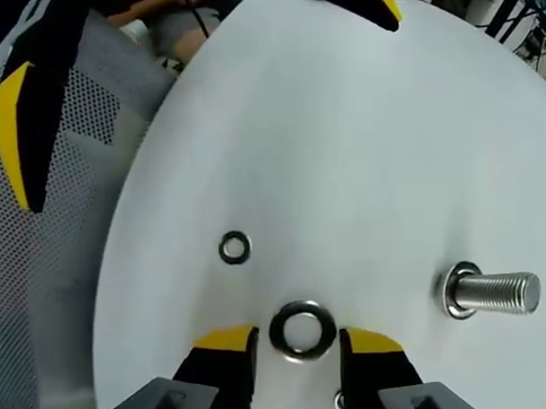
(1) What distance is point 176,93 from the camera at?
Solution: The depth is 17.7 cm.
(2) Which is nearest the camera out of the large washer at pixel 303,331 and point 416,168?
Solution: The large washer at pixel 303,331, it seems.
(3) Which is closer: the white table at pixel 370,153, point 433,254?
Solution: Point 433,254 is the nearer one.
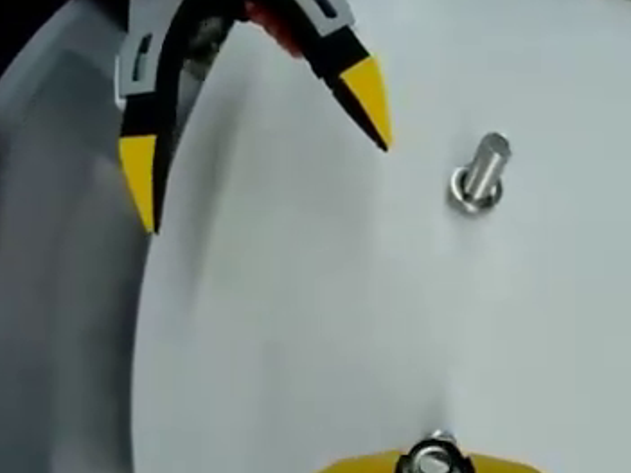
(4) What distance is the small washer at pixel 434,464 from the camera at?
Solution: The depth is 11.1 cm.
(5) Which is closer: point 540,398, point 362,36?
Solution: Point 540,398 is the nearer one.
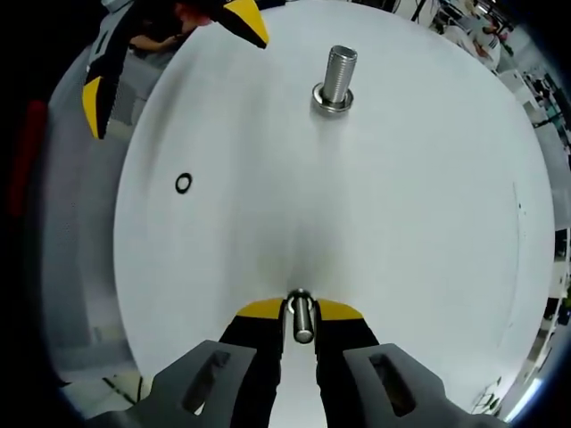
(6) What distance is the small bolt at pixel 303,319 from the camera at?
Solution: The depth is 8.8 cm.
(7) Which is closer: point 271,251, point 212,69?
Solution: Point 271,251 is the nearer one.
